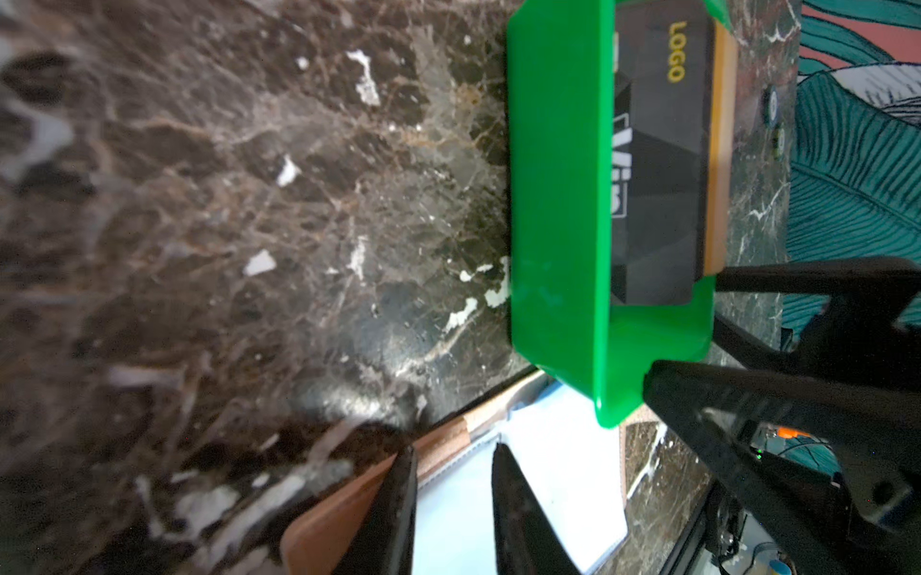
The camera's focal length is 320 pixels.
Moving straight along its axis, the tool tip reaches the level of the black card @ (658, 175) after 4.6 cm.
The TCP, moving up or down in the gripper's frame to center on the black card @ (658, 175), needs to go 6.8 cm up.
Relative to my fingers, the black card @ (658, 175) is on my right.
